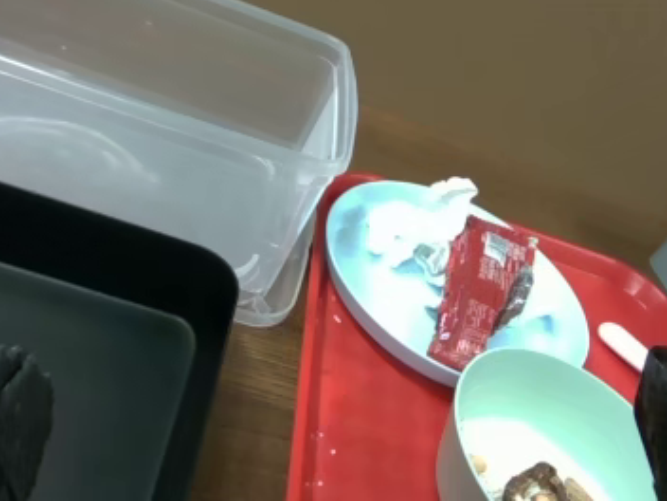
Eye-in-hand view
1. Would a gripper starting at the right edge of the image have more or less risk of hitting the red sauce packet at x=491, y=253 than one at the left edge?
More
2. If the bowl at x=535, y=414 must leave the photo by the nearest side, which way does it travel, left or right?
Right
